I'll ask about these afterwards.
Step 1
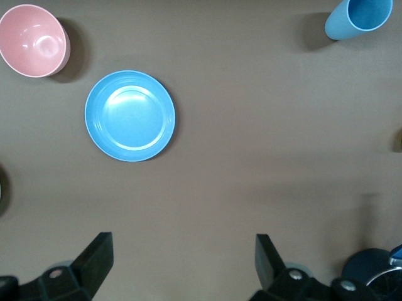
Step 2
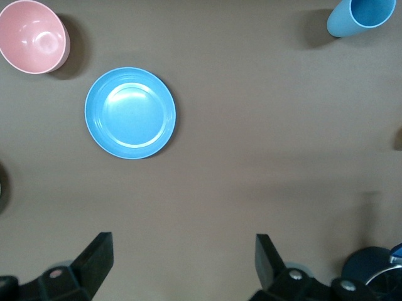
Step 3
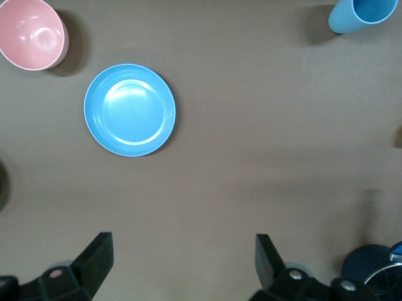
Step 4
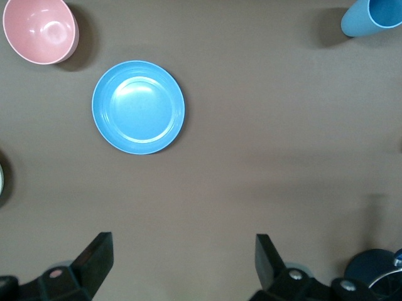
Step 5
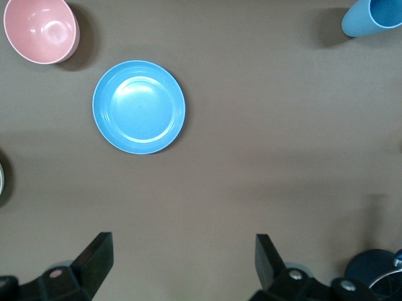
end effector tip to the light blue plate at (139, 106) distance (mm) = 423
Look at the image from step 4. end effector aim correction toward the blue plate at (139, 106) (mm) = 125 left, then 114 up
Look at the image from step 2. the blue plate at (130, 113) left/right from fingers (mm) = 147 left
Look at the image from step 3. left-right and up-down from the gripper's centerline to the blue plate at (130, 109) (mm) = 146 left, then 107 up
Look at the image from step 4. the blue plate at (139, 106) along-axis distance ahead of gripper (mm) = 387
